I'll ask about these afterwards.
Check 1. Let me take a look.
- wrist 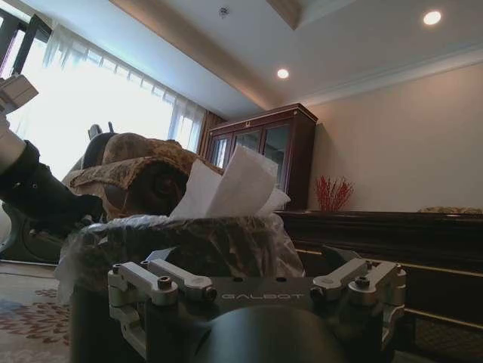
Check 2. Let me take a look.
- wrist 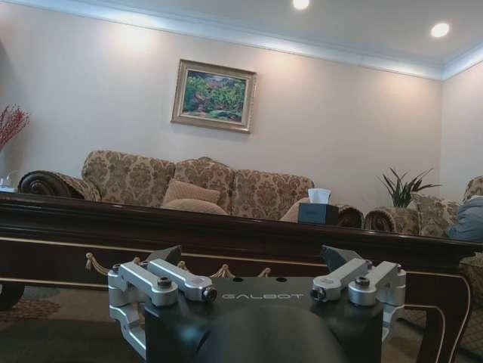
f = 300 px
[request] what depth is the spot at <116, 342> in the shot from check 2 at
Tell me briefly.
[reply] 1.10 m, roughly.
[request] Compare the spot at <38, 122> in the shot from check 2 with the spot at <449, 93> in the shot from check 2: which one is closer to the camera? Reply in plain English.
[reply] The spot at <38, 122> in the shot from check 2, by the look of it.
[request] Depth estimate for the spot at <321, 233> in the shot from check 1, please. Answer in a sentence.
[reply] It's about 0.78 m away.
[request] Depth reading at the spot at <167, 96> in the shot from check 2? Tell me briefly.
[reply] About 2.94 m from the camera.
